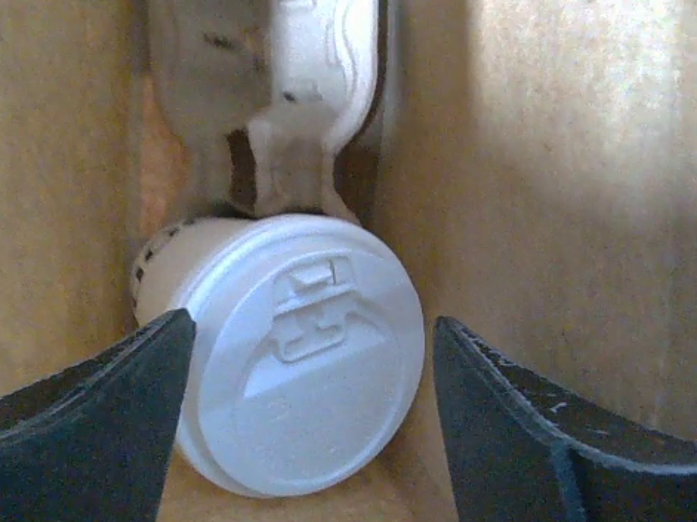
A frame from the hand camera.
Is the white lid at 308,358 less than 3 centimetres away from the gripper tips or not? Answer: Yep.
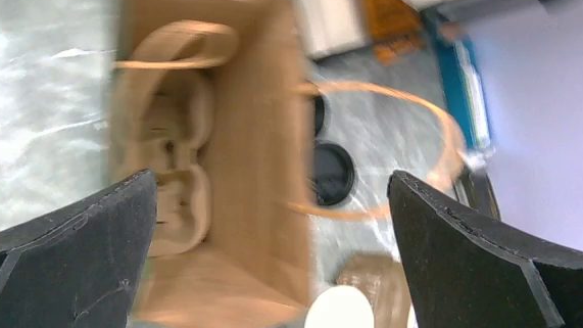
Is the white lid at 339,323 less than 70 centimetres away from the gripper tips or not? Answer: Yep.
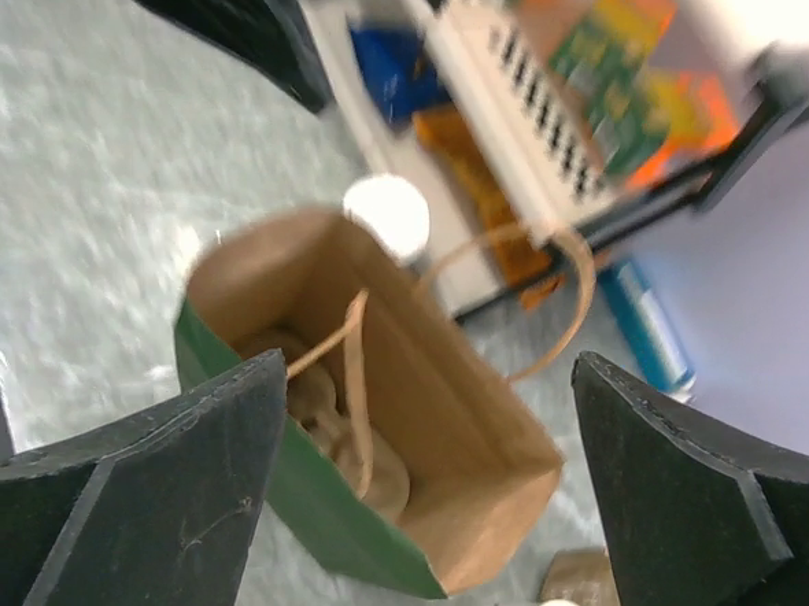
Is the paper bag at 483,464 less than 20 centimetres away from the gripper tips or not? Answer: Nope.
